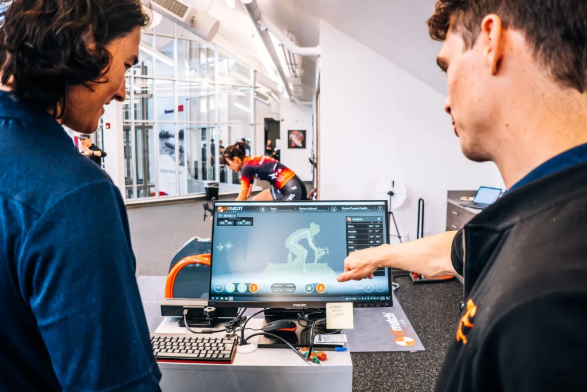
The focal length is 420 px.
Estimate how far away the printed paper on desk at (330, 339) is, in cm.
149.3
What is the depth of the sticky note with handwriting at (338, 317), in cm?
147.1
